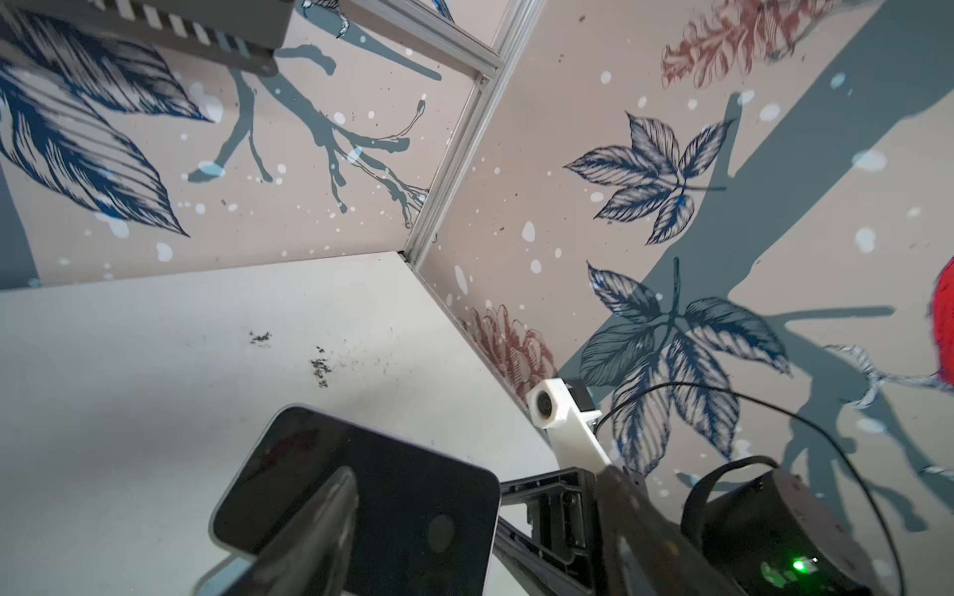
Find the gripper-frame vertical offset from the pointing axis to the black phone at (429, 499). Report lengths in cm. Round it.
Down by 10 centimetres
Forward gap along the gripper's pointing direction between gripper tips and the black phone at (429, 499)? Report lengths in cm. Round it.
6 centimetres
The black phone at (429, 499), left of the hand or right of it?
Left
